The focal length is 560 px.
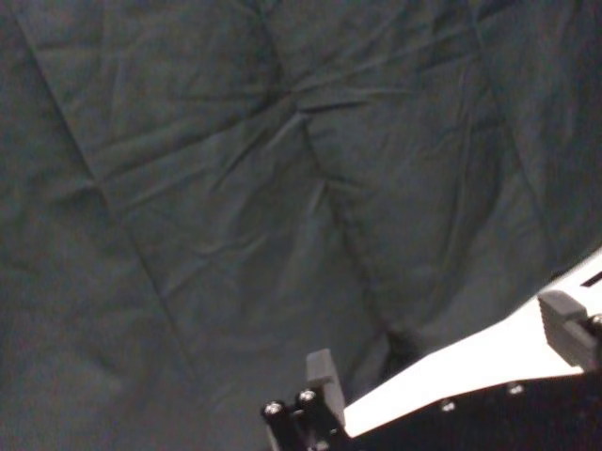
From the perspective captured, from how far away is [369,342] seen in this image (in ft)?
1.73

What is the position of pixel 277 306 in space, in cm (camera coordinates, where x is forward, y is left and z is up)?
(47.0, 2.5, -5.9)

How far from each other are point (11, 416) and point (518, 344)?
1.296ft

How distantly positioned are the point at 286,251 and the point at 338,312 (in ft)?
0.26

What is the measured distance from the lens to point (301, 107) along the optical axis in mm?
468

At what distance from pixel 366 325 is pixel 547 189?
0.22m

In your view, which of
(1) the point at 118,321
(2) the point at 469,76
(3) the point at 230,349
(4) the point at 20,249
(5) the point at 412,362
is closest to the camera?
(4) the point at 20,249

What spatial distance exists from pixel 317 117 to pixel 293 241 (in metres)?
0.11

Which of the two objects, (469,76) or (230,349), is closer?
(230,349)

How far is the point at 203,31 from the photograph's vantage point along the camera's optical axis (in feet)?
1.39

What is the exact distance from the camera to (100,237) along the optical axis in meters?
0.40

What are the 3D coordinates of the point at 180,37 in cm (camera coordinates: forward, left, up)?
(41.3, 9.2, 14.4)

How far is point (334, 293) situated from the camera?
500 millimetres

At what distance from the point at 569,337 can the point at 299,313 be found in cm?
30.6

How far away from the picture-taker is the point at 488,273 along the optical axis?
0.53 m

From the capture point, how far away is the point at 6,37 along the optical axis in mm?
361

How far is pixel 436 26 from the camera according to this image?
48.7 cm

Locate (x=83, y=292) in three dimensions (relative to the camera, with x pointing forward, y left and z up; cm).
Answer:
(40.0, 15.8, -4.0)

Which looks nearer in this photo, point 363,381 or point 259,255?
point 259,255

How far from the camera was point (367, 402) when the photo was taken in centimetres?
50.0

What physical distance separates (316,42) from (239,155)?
114mm

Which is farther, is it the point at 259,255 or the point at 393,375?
the point at 393,375

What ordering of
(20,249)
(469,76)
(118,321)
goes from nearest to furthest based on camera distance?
(20,249) < (118,321) < (469,76)
